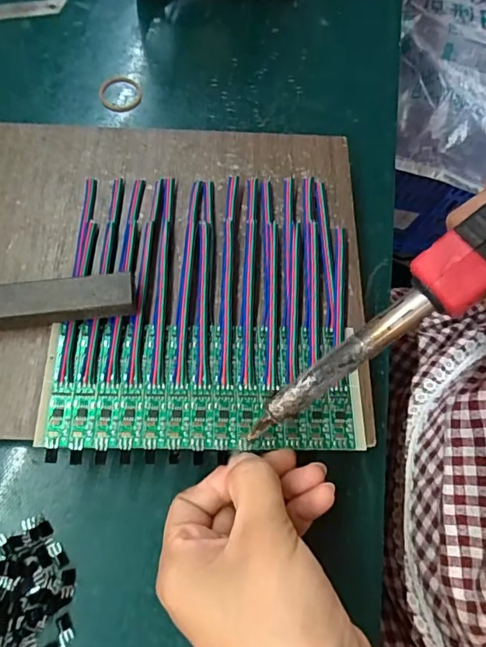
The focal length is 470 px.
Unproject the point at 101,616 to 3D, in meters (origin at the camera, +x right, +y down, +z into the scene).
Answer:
(-0.071, 0.146, 0.236)

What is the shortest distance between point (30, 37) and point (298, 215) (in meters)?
0.272

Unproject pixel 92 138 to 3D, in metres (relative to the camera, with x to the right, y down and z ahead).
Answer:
(-0.099, -0.121, 0.295)

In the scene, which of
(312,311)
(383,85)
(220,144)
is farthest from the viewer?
(383,85)

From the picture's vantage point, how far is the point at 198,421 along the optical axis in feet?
0.787

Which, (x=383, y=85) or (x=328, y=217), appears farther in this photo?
(x=383, y=85)

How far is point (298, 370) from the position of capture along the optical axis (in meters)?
0.253

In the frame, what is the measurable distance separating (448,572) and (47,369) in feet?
0.777

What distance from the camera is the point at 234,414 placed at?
242mm

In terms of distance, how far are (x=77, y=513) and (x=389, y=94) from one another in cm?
36.5

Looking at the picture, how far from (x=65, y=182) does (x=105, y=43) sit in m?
0.163

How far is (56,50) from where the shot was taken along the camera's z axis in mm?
357

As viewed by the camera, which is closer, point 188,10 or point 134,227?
point 134,227

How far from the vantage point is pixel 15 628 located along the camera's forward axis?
0.745ft

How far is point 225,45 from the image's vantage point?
1.240 ft

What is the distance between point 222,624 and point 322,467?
0.079 metres

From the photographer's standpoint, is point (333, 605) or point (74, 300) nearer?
point (333, 605)

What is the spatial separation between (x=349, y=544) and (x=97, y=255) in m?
0.208

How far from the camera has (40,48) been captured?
0.356m

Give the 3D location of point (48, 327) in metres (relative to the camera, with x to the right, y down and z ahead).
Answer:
(-0.107, 0.002, 0.251)

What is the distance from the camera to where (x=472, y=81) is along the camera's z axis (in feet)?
2.551

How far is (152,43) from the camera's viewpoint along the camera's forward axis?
1.207 ft

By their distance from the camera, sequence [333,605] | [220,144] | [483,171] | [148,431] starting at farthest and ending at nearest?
[483,171], [220,144], [148,431], [333,605]
